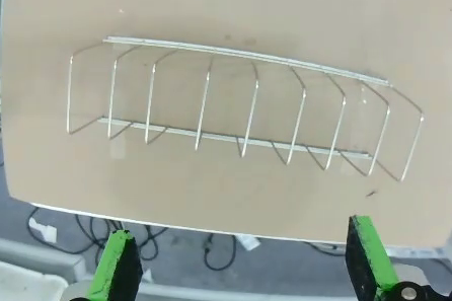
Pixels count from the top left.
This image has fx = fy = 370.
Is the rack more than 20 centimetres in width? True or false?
False.
